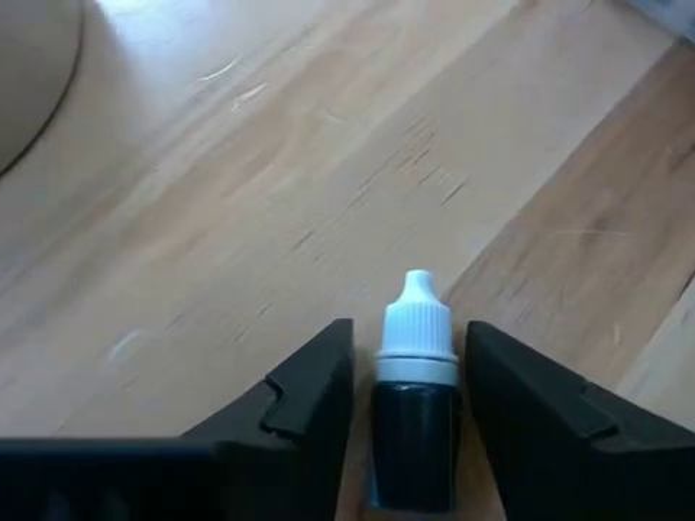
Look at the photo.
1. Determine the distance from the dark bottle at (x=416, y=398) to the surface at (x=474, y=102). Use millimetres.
They're about 83mm apart.
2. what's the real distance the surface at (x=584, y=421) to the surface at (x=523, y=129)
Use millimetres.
Estimated: 89mm.
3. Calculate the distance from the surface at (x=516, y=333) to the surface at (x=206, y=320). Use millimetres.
They're about 74mm apart.
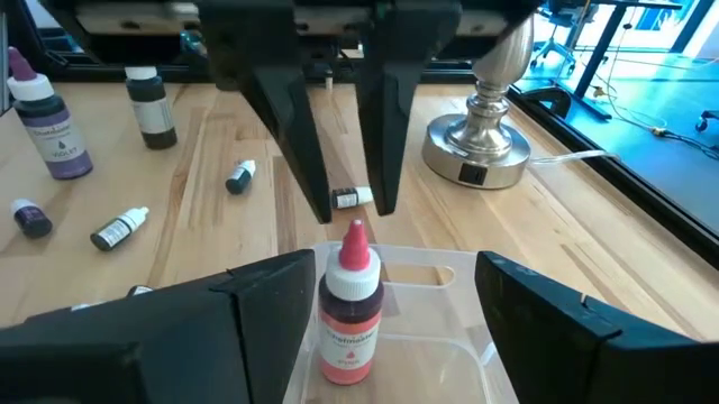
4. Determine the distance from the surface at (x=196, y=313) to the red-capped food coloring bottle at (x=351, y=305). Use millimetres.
They're about 132mm apart.
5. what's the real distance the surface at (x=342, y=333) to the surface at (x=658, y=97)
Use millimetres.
Estimated: 3991mm.
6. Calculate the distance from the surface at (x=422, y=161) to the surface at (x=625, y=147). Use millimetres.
They're about 2590mm apart.
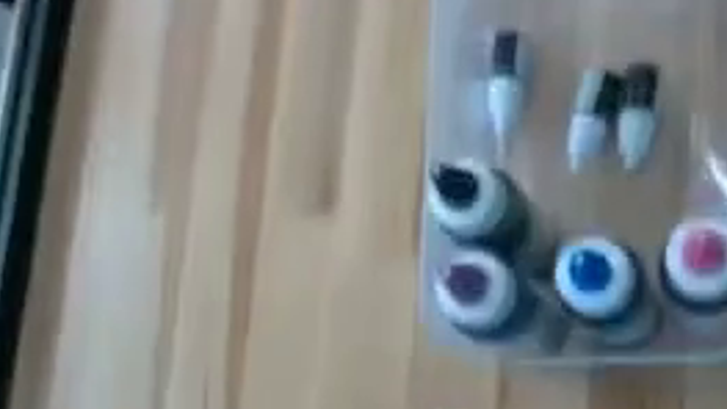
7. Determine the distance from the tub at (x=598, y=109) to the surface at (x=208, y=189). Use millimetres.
They're about 213mm apart.
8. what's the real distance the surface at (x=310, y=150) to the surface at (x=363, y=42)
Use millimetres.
Estimated: 64mm.
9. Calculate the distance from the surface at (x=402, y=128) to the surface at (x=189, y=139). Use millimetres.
They're about 124mm apart.
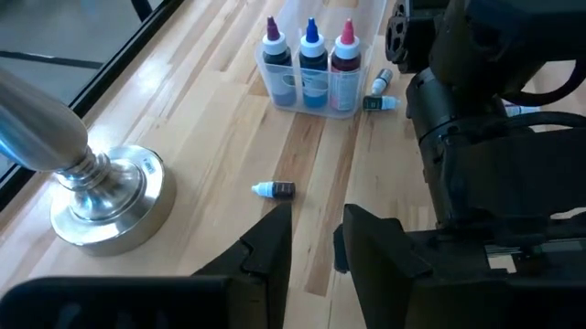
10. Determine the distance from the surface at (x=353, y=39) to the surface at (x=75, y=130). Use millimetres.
They're about 288mm apart.
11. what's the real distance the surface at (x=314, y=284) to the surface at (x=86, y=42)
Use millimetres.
Estimated: 2495mm.
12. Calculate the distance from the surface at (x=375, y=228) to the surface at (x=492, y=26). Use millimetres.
They're about 113mm apart.
